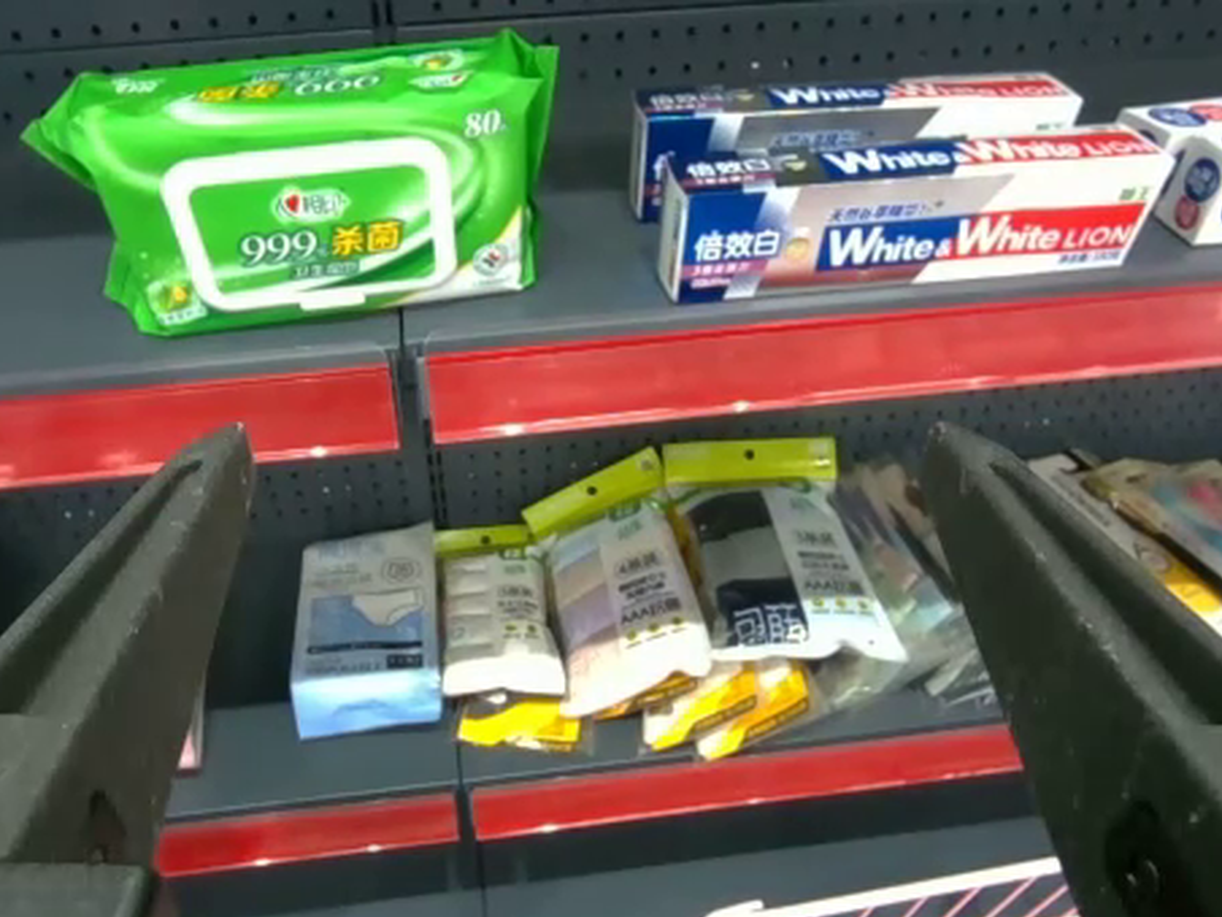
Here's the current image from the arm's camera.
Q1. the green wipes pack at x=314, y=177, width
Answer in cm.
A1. 11.2 centimeters

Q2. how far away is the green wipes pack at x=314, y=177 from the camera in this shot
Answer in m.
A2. 0.369 meters

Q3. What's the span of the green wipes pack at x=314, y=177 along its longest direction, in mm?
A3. 188 millimeters

